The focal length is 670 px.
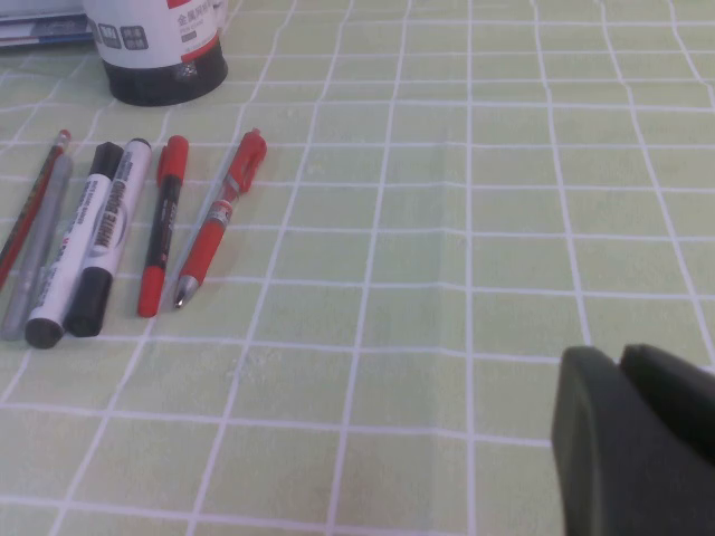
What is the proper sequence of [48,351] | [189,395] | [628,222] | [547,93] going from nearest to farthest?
[189,395], [48,351], [628,222], [547,93]

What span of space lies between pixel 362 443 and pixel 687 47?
1.236 feet

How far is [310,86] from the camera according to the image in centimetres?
45.8

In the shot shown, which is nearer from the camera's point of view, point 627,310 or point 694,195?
point 627,310

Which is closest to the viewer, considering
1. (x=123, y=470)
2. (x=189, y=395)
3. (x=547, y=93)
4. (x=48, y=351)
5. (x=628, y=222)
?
(x=123, y=470)

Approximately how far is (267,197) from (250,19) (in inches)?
9.59

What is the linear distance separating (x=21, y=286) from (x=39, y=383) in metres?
0.06

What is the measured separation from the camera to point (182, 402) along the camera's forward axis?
0.27 metres

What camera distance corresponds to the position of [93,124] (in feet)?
1.45

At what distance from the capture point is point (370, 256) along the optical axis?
32.8 centimetres

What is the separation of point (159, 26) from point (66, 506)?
0.30m

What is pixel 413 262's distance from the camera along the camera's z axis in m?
0.32

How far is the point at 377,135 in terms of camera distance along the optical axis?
0.41 metres

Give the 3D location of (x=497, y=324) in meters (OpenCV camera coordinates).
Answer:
(0.064, 0.021, 0.291)

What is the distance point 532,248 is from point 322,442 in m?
0.14

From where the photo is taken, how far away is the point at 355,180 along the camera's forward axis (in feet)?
1.23

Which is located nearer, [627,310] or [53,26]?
[627,310]

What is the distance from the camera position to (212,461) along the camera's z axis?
251 mm

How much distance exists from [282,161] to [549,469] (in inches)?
9.18

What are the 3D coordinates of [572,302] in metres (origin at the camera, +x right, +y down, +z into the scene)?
(0.098, 0.012, 0.297)

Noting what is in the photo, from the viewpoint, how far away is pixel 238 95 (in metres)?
0.46

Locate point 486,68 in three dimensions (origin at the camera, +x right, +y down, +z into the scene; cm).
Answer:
(9.3, -14.0, 45.9)

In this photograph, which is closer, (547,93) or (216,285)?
(216,285)
